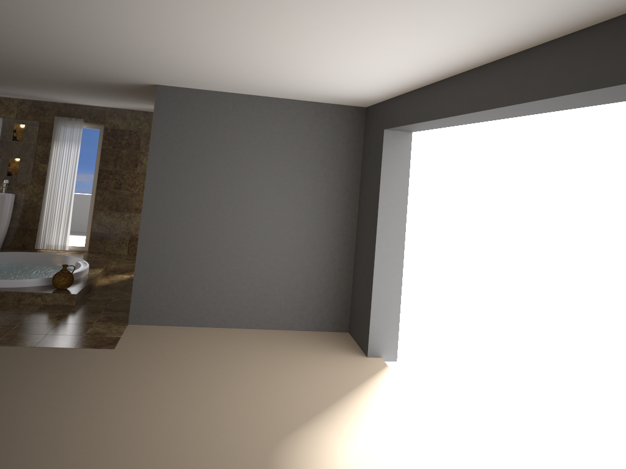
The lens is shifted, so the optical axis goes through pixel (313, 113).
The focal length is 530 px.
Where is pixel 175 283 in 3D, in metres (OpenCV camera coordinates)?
(-1.44, 1.78, 5.52)

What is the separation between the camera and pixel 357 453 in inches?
131

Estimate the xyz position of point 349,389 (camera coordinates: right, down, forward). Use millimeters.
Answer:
(299, 2242, 4275)

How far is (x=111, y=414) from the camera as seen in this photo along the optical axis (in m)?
3.54

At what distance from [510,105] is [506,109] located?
0.14 meters

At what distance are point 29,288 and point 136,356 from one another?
219cm

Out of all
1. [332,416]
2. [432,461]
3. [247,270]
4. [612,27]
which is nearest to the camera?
[612,27]

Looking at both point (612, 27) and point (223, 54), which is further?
point (223, 54)

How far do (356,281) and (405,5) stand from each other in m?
4.09

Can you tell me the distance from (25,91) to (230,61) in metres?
5.09

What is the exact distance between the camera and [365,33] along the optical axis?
113 inches

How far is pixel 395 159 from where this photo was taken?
5291 mm

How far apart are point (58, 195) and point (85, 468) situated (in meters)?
6.78

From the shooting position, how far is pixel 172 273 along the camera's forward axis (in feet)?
18.1

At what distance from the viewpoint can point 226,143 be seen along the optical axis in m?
5.75

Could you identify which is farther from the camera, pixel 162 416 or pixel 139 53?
pixel 139 53

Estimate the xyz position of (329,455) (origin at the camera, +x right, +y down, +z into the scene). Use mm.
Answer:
(104, 2117, 3260)

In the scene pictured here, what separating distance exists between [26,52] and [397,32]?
3.24 metres

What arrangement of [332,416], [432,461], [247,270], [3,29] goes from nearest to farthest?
[432,461]
[3,29]
[332,416]
[247,270]

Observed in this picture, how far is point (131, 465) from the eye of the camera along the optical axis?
2.98 metres

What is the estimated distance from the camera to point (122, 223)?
9.09 m

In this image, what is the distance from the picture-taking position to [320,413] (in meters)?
3.82

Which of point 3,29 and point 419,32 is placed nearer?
point 419,32
